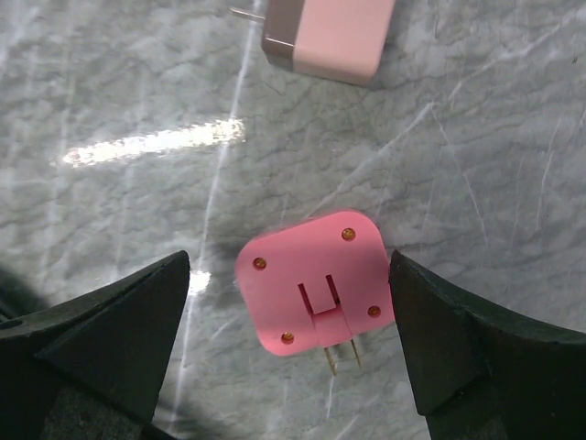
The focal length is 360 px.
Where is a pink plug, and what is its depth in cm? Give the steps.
Pixel: (311, 293)
Endpoints: (298, 226), (335, 344)
Apparent size = √((335 - 298)² + (344 - 226)²) = 124 px
Real size ≈ 5.5 cm
Depth = focal length · real size / apparent size = 360 · 5.5 / 124 = 16.0 cm
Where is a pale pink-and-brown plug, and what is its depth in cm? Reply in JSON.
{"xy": [325, 38], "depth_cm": 12.9}
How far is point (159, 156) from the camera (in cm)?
16.5
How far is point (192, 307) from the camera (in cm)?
17.5
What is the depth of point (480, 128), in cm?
15.7
